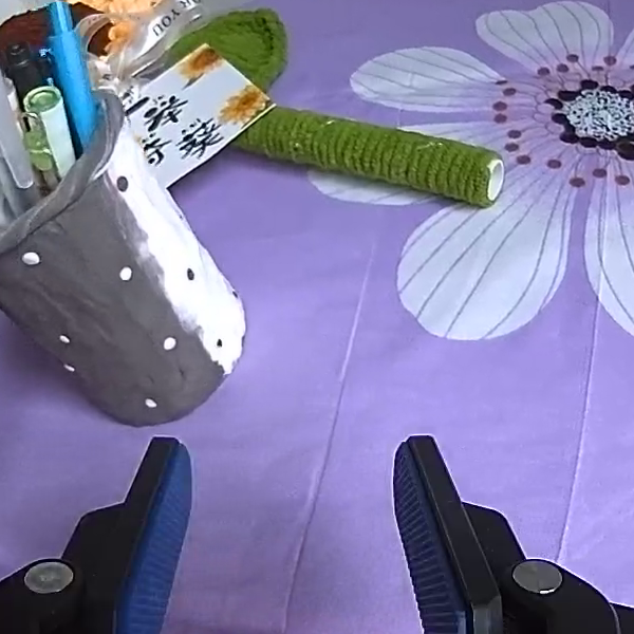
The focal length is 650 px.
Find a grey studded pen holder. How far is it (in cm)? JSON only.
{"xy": [103, 271], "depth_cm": 18.3}
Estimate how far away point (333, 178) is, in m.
0.291
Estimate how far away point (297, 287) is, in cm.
25.3
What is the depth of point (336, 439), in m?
0.201
